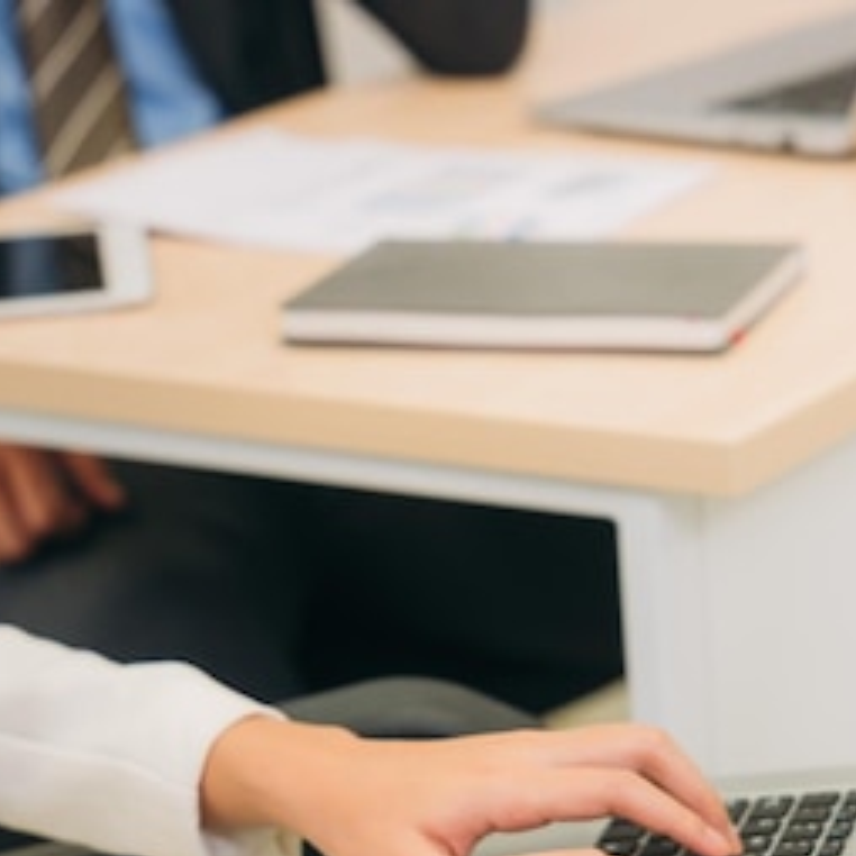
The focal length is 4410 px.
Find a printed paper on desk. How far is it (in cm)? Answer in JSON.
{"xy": [375, 190], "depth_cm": 219.9}
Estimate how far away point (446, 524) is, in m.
2.238
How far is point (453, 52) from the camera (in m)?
2.456
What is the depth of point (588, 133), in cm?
231.6
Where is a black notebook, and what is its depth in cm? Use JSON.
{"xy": [540, 294], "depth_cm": 190.6}
